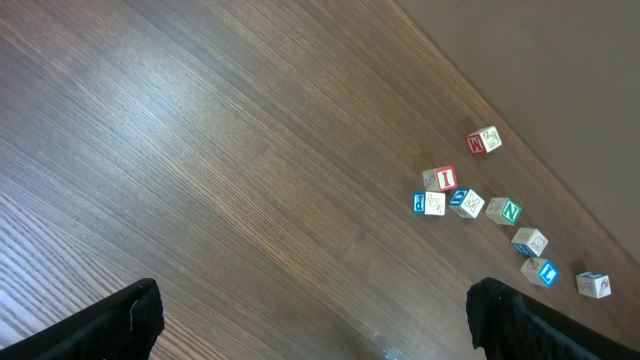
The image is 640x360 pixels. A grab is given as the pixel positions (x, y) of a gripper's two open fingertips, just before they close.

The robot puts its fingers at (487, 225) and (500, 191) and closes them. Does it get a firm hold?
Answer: Yes

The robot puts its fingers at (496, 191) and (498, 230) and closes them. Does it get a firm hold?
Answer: Yes

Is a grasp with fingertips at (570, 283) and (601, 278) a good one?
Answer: Yes

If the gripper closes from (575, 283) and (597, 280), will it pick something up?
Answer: Yes

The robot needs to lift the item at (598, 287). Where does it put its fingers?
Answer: [[578, 300], [594, 267]]

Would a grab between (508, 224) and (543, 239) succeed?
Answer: Yes

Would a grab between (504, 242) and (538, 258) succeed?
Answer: No

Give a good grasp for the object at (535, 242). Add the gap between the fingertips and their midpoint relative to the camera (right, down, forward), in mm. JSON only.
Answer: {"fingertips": [[515, 256], [530, 226]], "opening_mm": 55, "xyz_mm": [309, 92, 493]}

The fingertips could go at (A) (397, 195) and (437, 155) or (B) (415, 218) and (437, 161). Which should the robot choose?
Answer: B

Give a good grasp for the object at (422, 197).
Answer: [[421, 221], [441, 163]]

